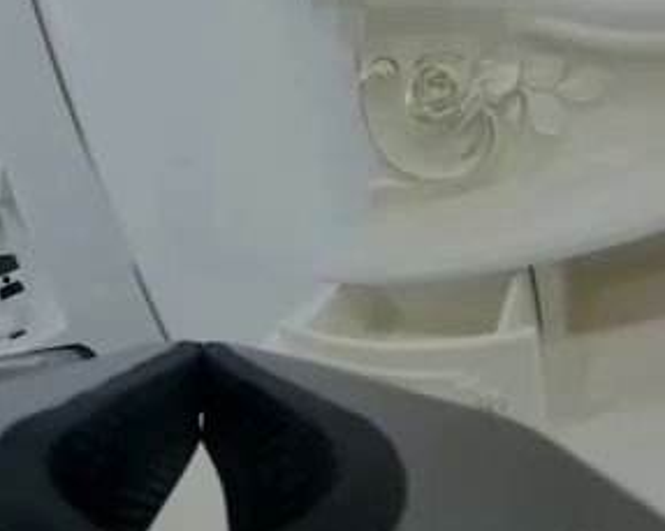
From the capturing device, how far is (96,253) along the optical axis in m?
0.839

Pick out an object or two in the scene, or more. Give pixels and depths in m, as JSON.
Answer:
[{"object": "drawer", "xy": [432, 328], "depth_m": 0.275}]

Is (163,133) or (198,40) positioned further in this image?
(163,133)

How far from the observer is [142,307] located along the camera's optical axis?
3.119 ft

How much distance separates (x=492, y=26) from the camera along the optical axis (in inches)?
9.79

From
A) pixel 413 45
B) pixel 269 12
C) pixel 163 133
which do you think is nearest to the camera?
pixel 413 45

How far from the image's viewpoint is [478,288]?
241mm

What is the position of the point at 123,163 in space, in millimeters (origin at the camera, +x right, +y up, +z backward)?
(-501, 236, -722)

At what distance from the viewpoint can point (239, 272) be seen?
646 mm

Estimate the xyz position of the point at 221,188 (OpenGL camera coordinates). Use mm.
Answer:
(-186, 128, -570)

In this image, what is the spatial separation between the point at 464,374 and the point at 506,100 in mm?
219

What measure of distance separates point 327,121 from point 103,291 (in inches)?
32.21

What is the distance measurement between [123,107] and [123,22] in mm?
197

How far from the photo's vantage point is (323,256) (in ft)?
1.691

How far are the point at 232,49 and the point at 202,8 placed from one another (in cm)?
9.1

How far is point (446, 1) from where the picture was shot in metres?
0.248

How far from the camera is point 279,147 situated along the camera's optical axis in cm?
46.6

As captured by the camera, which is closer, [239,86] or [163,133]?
[239,86]
